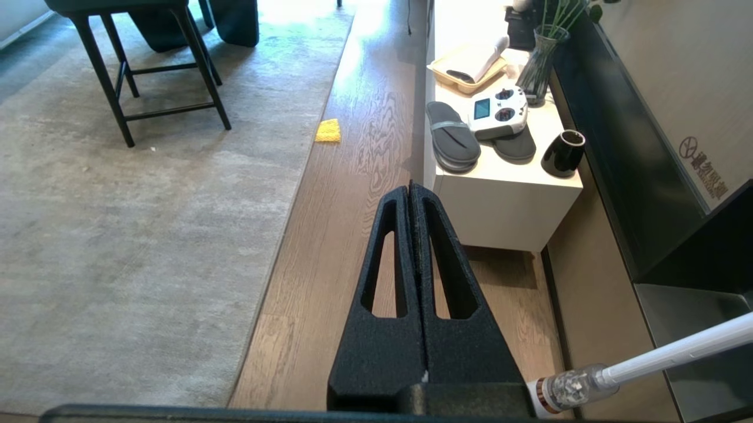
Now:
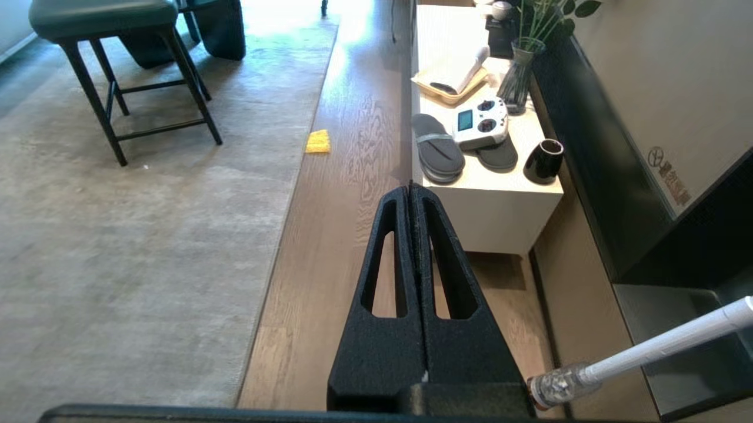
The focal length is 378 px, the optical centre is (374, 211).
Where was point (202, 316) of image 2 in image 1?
[203, 301]
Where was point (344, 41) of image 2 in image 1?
[358, 33]
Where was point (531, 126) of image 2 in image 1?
[550, 118]
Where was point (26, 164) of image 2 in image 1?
[34, 142]
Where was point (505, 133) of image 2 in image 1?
[523, 123]
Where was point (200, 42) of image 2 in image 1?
[213, 28]
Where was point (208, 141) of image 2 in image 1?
[217, 126]
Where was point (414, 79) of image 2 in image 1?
[430, 66]
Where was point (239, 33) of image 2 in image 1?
[253, 20]
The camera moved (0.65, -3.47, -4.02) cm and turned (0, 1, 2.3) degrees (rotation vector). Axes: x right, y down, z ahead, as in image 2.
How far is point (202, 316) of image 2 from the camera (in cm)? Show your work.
In image 1: (203, 301)
Lens distortion: small
Without the rotation = (203, 301) rotated by (0, -1, -2.3) degrees = (199, 309)
Parallax in y = 309 - 316 = -7 px, too small to triangulate
Estimated depth ~ 118.8 cm
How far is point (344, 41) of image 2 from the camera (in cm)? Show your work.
In image 1: (358, 33)
Lens distortion: small
Without the rotation = (358, 33) rotated by (0, -1, -2.3) degrees = (344, 34)
Parallax in y = 34 - 41 = -7 px, too small to triangulate
Estimated depth ~ 238.6 cm
